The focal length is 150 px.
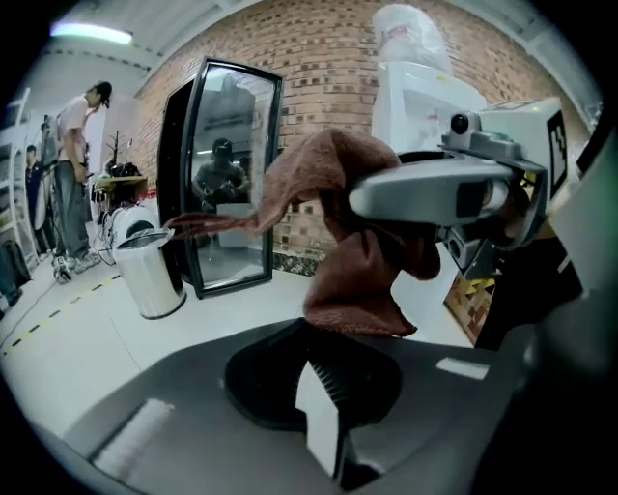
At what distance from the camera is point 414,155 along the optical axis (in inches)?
4.05

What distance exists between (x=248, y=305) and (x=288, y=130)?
88.4 centimetres

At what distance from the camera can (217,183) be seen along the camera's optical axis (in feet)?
1.616

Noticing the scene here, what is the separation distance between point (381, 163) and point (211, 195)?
610mm

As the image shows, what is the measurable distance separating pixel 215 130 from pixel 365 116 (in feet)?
2.183

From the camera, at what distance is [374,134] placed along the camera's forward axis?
0.412 m

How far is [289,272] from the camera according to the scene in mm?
878

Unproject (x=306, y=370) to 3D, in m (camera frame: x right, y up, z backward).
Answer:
(-0.005, -0.361, -0.346)

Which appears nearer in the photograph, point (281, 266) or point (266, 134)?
point (266, 134)

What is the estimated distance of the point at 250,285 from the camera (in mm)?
690

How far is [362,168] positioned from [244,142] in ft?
2.090

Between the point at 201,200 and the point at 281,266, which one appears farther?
the point at 281,266

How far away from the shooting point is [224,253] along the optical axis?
1.973ft

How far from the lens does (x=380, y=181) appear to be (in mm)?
71

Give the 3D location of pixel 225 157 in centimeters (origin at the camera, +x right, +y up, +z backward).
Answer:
(-32.5, 35.1, -47.6)

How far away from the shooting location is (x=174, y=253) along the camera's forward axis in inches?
19.18

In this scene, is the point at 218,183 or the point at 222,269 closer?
the point at 218,183
